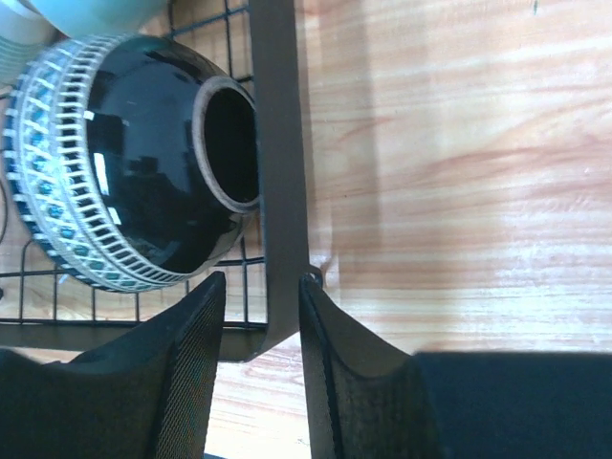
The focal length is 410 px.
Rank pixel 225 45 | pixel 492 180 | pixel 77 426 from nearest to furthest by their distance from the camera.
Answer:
1. pixel 77 426
2. pixel 492 180
3. pixel 225 45

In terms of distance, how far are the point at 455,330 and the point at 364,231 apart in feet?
0.202

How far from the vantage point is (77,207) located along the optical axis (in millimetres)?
132

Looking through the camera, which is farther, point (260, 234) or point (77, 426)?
point (260, 234)

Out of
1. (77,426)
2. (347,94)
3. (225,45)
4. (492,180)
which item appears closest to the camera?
(77,426)

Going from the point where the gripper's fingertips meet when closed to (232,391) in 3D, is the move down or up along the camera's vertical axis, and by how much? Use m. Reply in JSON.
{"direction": "down", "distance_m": 0.076}

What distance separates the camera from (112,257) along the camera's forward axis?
5.59 inches

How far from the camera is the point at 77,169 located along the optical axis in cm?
12.8

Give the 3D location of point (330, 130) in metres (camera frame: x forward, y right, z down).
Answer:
(0.214, 0.012, -0.051)

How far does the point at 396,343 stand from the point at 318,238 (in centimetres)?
6.4

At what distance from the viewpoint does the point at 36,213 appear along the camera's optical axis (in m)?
0.135

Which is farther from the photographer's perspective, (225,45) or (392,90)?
(225,45)

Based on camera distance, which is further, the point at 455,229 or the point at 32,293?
the point at 32,293

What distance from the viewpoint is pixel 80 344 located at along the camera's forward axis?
24.2cm

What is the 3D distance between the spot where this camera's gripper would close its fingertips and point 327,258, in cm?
7.2

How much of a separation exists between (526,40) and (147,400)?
199mm

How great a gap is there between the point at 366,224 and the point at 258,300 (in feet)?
0.242

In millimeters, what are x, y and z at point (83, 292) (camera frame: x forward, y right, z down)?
(282, -159, 45)

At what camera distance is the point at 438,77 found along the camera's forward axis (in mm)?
195

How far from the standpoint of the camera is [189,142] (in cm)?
14.1

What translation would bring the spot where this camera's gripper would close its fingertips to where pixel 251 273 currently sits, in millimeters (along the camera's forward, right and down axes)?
(82, -15, 6)

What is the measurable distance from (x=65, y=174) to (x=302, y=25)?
5.87 inches

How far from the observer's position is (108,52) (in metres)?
0.136

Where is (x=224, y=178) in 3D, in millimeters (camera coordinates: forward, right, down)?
(153, -31, -19)

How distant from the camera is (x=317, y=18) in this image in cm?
21.5

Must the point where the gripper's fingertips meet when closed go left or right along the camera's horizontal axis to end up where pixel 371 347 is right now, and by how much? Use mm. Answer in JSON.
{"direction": "right", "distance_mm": 29}

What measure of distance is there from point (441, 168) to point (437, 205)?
0.017m
